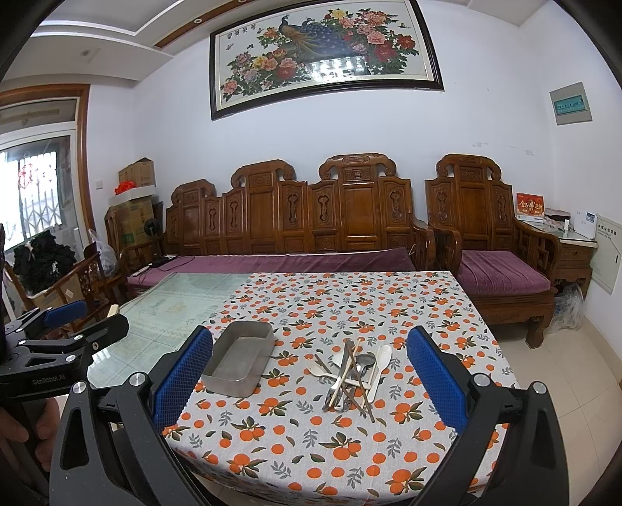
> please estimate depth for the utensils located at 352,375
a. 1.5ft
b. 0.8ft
a.
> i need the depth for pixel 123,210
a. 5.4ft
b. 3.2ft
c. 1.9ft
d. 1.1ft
a.
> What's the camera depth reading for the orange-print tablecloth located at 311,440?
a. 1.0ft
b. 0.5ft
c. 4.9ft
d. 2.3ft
a.
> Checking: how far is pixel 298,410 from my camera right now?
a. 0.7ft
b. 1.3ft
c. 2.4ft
b.
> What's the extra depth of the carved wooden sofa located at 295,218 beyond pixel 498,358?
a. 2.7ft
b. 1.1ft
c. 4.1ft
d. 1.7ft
c.
